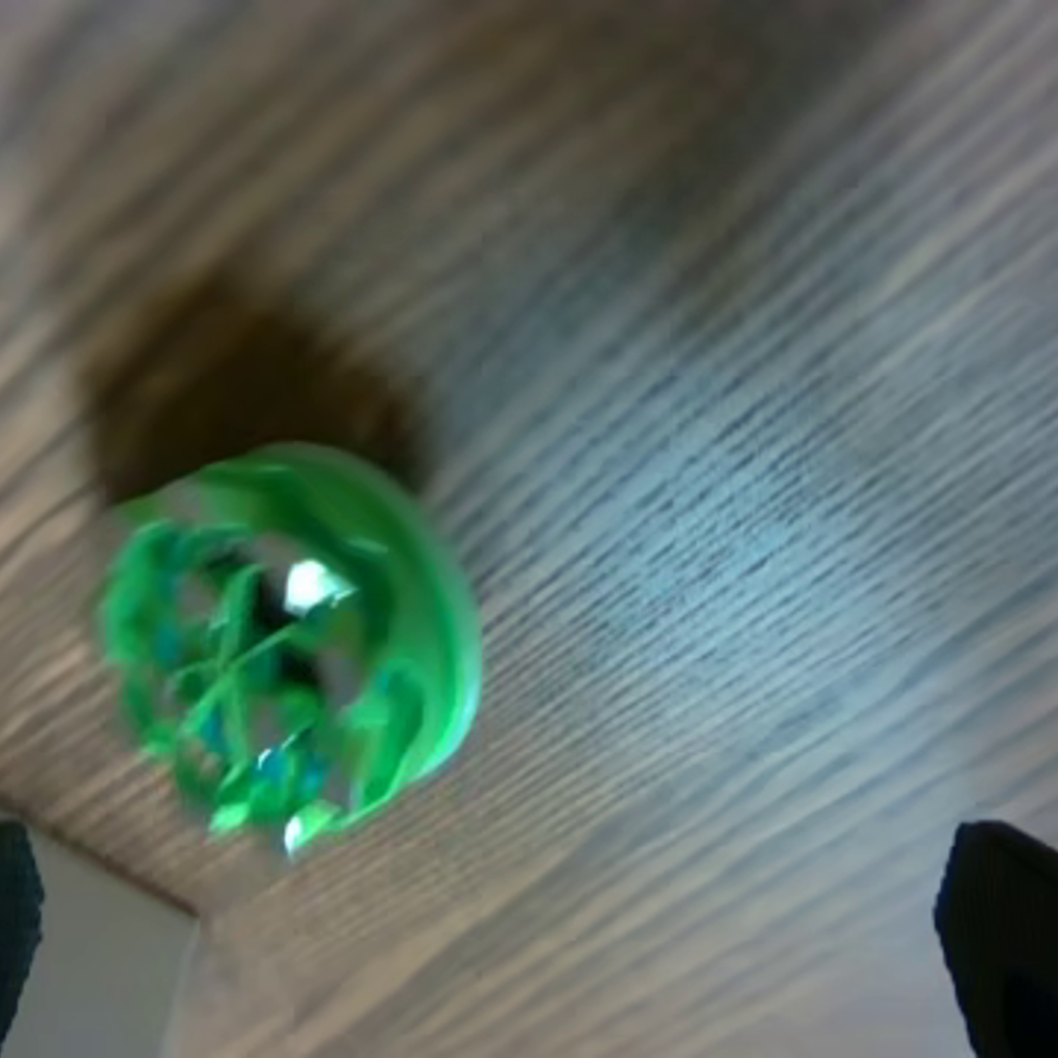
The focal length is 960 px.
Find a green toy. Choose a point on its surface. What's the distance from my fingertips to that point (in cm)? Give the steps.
Where the fingertips would meet: at (471, 875), depth ≈ 9.5 cm
Green toy: at (289, 606), depth ≈ 11.3 cm
Forward = object depth − fingertip depth = 11.3 − 9.5 = 1.8 cm
Right of the fingertips ≈ -2.2 cm
Down from the fingertips ≈ -2.5 cm
Total distance = √(forward² + right² + down²) = √(1.8² + (-2.2)² + (-2.5)²) = 3.8 cm
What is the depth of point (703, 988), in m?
0.213
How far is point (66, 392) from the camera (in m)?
0.135
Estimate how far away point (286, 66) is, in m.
0.112
